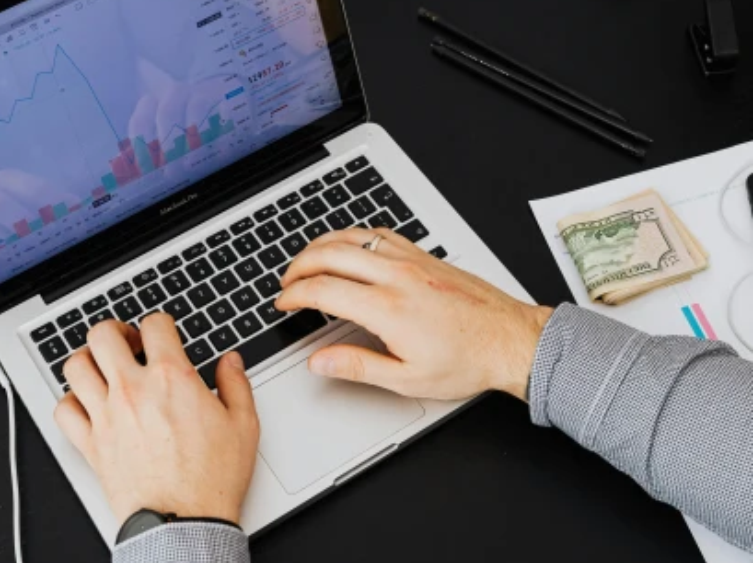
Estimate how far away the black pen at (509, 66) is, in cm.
115.8
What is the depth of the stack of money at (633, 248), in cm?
100.6
